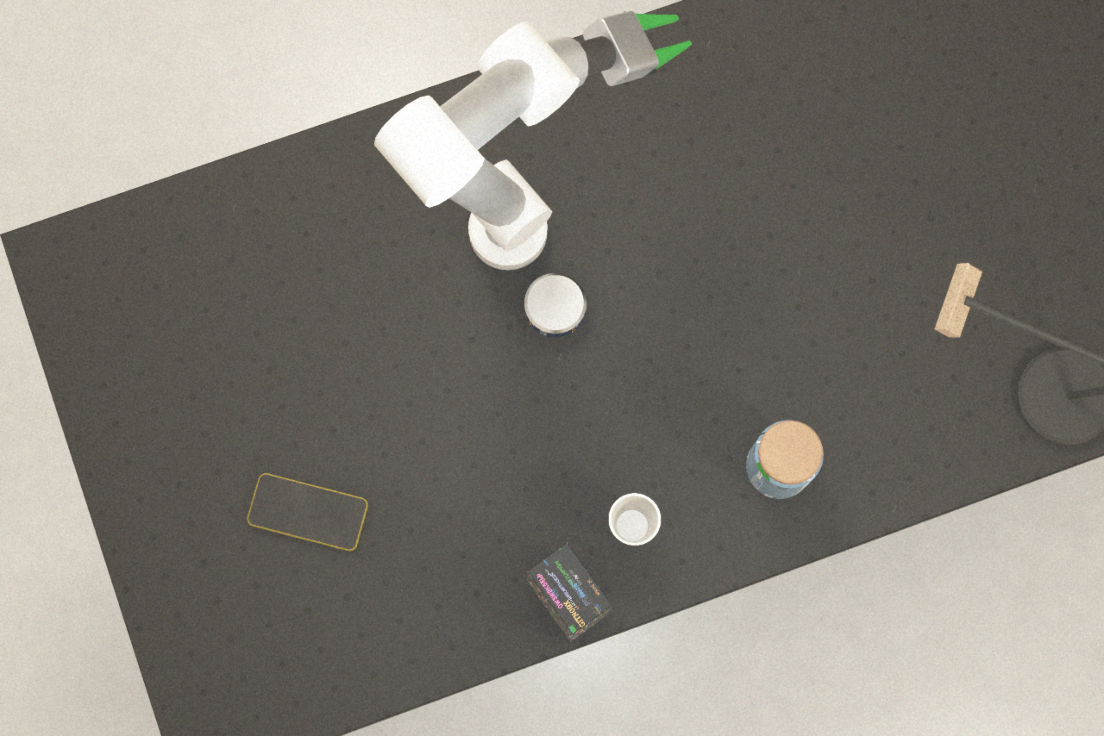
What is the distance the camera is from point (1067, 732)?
3409 mm

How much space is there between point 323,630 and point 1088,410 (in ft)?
3.53

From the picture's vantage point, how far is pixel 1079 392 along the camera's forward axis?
2675 mm

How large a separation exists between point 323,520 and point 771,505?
60.6 cm

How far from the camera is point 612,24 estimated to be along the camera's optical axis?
2414 millimetres

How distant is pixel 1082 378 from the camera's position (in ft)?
8.90

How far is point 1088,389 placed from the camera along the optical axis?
265.5cm

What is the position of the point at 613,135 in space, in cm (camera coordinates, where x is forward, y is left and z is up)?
(279.3, -8.7, 32.7)

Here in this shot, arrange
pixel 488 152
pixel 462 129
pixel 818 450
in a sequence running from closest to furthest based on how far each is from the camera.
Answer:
pixel 462 129 → pixel 818 450 → pixel 488 152

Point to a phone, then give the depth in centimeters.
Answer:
(307,512), 267.9 centimeters

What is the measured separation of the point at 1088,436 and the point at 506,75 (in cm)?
98.9

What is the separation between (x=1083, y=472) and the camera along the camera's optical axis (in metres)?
3.50

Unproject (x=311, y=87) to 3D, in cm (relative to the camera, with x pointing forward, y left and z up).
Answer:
(362.1, 43.8, 51.2)

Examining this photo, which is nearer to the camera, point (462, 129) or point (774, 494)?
point (462, 129)

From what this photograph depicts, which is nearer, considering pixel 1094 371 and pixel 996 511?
pixel 1094 371

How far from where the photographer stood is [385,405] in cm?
271.6

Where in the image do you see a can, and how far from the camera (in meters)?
(555, 305), 2.709 meters

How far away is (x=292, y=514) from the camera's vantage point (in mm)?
2678

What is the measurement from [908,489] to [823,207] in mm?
411
